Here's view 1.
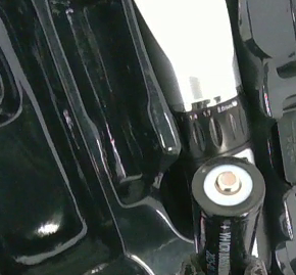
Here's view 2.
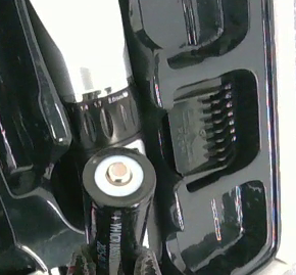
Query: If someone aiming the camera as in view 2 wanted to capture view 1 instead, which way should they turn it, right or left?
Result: Left.
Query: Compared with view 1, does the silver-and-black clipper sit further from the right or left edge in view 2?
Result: Right.
